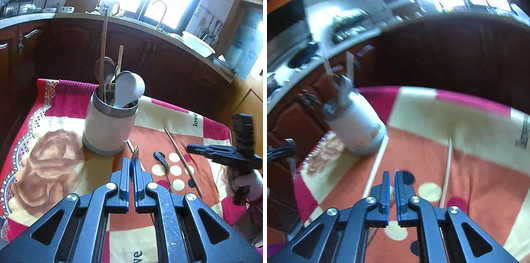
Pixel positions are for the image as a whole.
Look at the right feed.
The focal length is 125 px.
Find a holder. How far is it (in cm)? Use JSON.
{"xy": [358, 125], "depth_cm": 22.6}
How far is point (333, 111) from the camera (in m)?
0.20
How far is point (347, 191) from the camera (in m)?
0.24
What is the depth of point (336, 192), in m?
0.25
